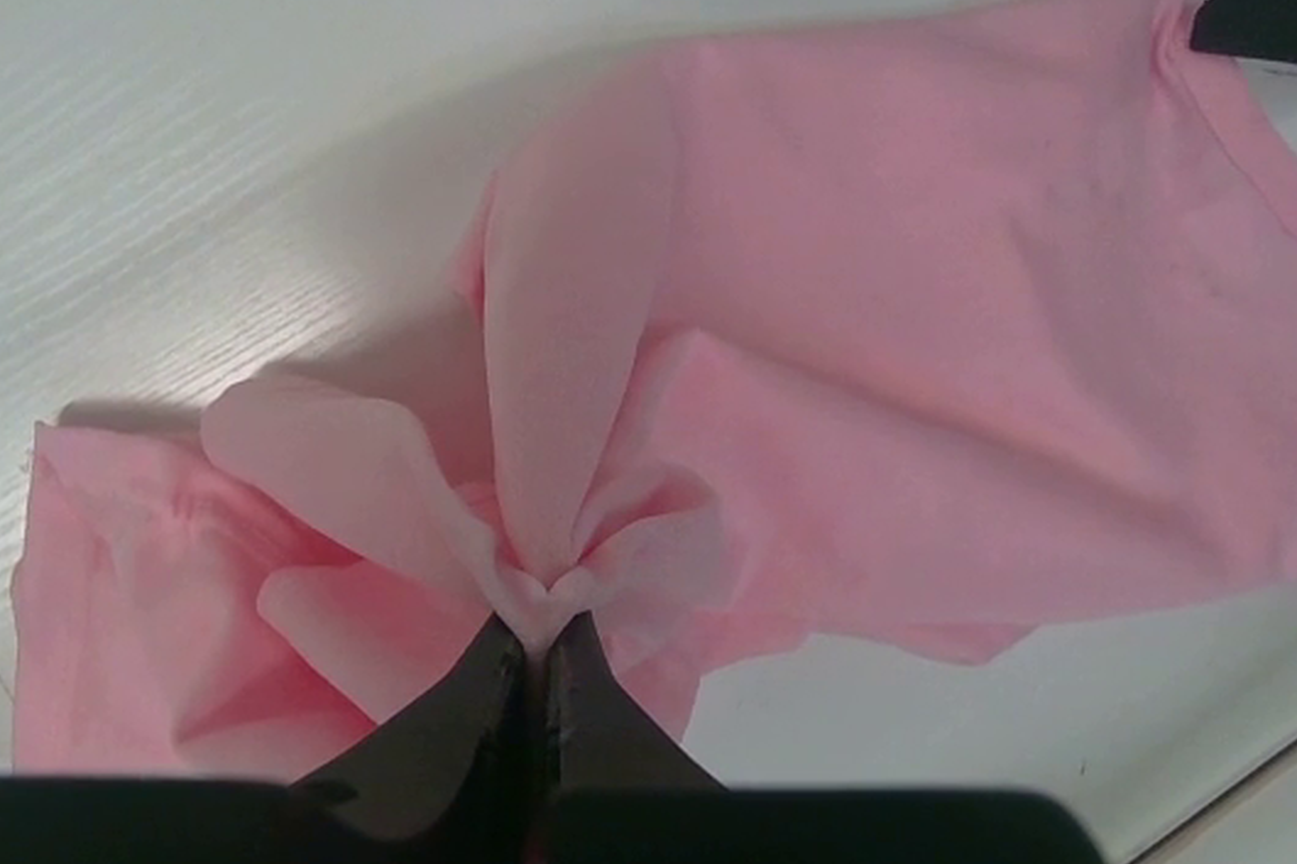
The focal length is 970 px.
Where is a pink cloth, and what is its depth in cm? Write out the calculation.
Position in the image: (938, 336)
Edges: (589, 98), (722, 662)
Size in pixels = √((722 - 589)² + (662 - 98)²) = 579 px
Actual size ≈ 18.6 cm
Depth = focal length × actual size / size in pixels = 970 × 18.6 / 579 = 31.2 cm
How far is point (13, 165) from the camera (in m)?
0.26
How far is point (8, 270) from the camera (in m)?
0.27
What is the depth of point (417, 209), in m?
0.28
